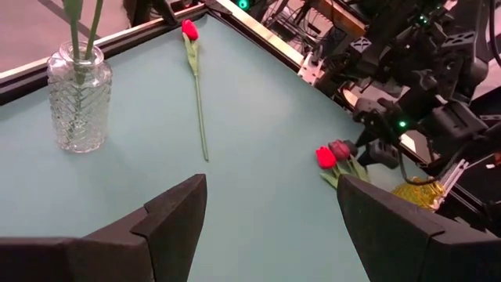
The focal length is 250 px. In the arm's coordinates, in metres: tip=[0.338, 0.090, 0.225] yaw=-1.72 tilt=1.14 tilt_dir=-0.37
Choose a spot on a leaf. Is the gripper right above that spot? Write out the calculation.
Leaf: at (329, 178)
Spot straight below the gripper: below the image
Gap right in the image ≈ 0.264 m
Gap up in the image ≈ 0.221 m
Image right, in the arm's axes = (cos(yaw), sin(yaw)) = (cos(-1.72), sin(-1.72)) = (-0.149, -0.989)
Image up, in the arm's axes = (-sin(yaw), cos(yaw)) = (0.989, -0.149)
Move = gap right · image right + gap up · image up = 0.264 · (-0.149, -0.989) + 0.221 · (0.989, -0.149) = (0.179, -0.294) m
Goal = tip + move = (0.338, 0.090) + (0.179, -0.294) = (0.517, -0.204) m
Length of the move = √(0.179² + (-0.294)²) = 0.344 m
Lined up (within 0.02 m)? 0.344 ≥ 0.02, so no
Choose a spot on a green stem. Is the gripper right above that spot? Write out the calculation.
Green stem: at (197, 83)
Spot straight below the gripper: below the image
Gap right in the image ≈ -0.022 m
Gap up in the image ≈ 0.349 m
Image right, in the arm's axes = (cos(yaw), sin(yaw)) = (cos(-1.72), sin(-1.72)) = (-0.149, -0.989)
Image up, in the arm's axes = (-sin(yaw), cos(yaw)) = (0.989, -0.149)
Move = gap right · image right + gap up · image up = -0.022 · (-0.149, -0.989) + 0.349 · (0.989, -0.149) = (0.348, -0.030) m
Goal = tip + move = (0.338, 0.090) + (0.348, -0.030) = (0.686, 0.060) m
Length of the move = √(0.348² + (-0.030)²) = 0.349 m
Lined up (within 0.02 m)? 0.349 ≥ 0.02, so no
